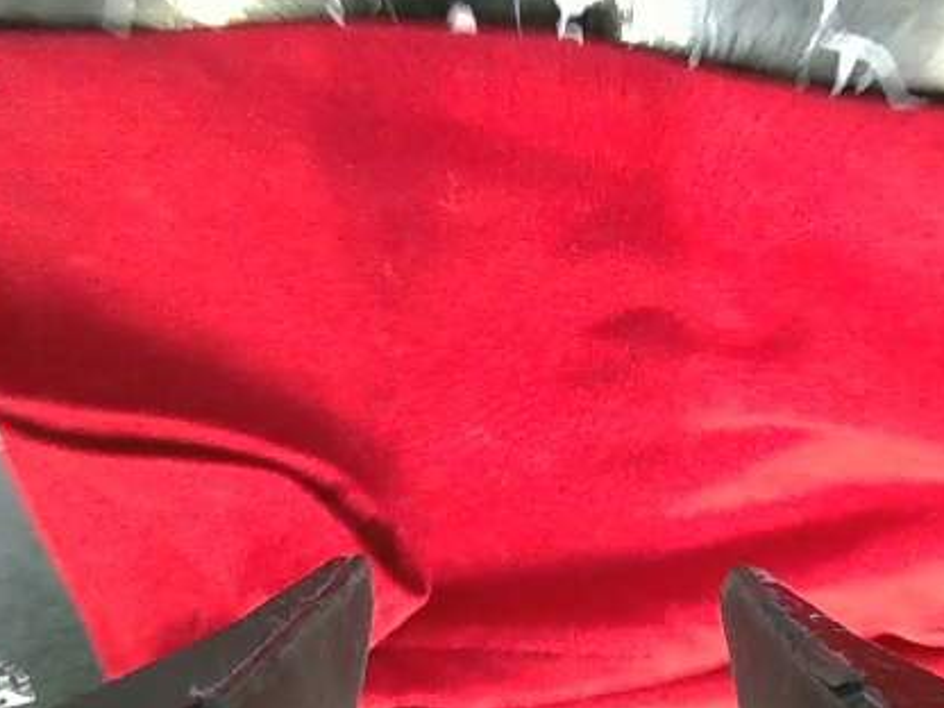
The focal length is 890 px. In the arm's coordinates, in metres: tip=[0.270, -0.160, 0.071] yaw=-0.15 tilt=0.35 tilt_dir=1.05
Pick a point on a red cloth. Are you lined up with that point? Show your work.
Red cloth: at (568, 332)
Spot straight below the gripper: (523, 450)
Offset right in the picture ≈ 0.009 m
Offset up in the picture ≈ 0.028 m
Picture right, in the arm's axes = (cos(yaw), sin(yaw)) = (cos(-0.15), sin(-0.15)) = (0.989, -0.149)
Picture up, in the arm's axes = (-sin(yaw), cos(yaw)) = (0.149, 0.989)
Move = offset right × picture right + offset up × picture up = 0.009 × (0.989, -0.149) + 0.028 × (0.149, 0.989) = (0.013, 0.026) m
New position = tip + move = (0.270, -0.160) + (0.013, 0.026) = (0.283, -0.134) m
Length of the move = √(0.013² + 0.026²) = 0.029 m
Lined up (within 0.02 m)? 0.029 ≥ 0.02, so no
